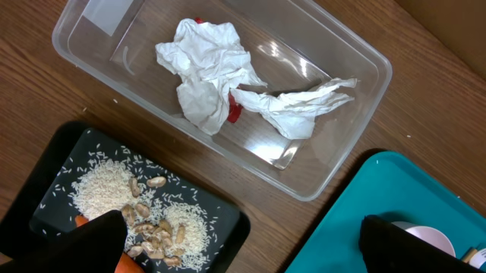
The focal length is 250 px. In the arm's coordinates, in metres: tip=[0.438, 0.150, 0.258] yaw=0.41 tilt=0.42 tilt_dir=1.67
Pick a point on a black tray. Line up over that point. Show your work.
Black tray: pixel (38, 224)
Where the gripper would land: (219, 152)
Error right in the picture ≈ -0.242 m
Error up in the picture ≈ -0.100 m
Picture right, in the arm's axes = (cos(yaw), sin(yaw)) = (cos(0.41), sin(0.41)) = (0.917, 0.399)
Picture up, in the arm's axes = (-sin(yaw), cos(yaw)) = (-0.399, 0.917)
Move = error right × picture right + error up × picture up = -0.242 × (0.917, 0.399) + (-0.100) × (-0.399, 0.917) = (-0.182, -0.188) m
New position = tip + move = (0.438, 0.150) + (-0.182, -0.188) = (0.256, -0.038) m
Length of the move = √((-0.182)² + (-0.188)²) = 0.262 m
Lined up before moving (within 0.02 m)? 0.262 ≥ 0.02, so no
